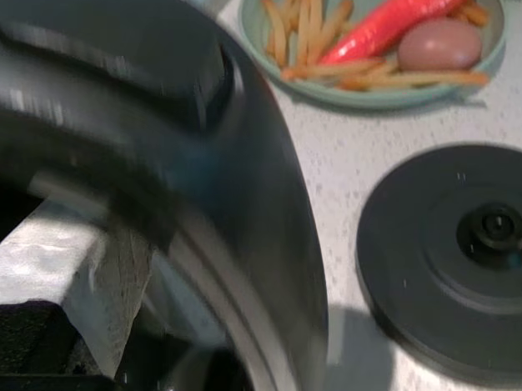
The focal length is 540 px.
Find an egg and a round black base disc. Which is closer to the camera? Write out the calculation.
Egg: at (443, 41), depth ≈ 35.5 cm
Round black base disc: at (494, 270), depth ≈ 26.6 cm
Compare the depths: 26.6 < 35.5
Closer to the camera: round black base disc
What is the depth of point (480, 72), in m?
0.34
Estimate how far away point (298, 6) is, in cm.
42.1
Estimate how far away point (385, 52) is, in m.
0.39
